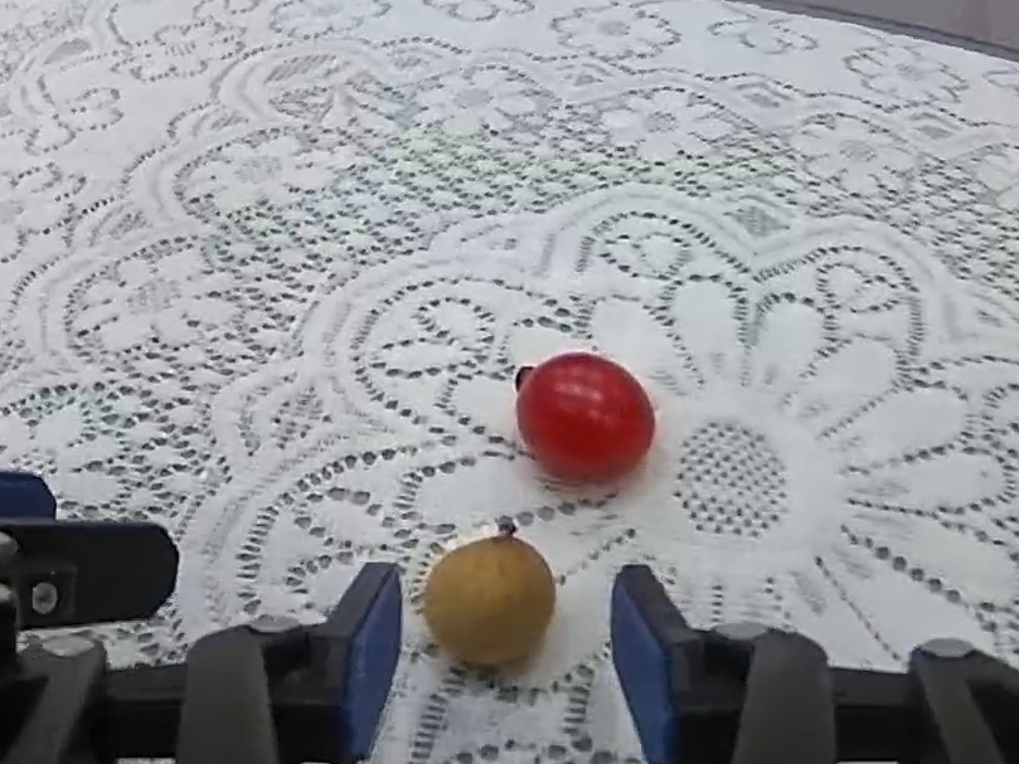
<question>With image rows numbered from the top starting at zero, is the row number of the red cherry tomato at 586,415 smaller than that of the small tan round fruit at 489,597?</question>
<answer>yes</answer>
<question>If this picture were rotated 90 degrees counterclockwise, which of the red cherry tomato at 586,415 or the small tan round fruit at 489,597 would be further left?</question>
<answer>the red cherry tomato</answer>
